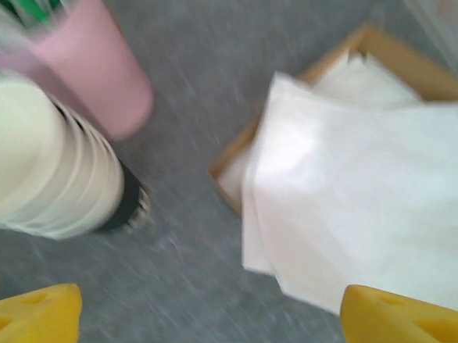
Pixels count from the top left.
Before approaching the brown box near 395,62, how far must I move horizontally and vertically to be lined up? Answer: 181 mm right, 50 mm up.
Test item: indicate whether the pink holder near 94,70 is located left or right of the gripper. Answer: Left.
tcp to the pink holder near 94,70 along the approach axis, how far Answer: 216 mm.
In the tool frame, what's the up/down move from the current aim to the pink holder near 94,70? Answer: 46 mm up.
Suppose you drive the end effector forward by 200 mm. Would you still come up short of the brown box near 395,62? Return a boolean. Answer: True
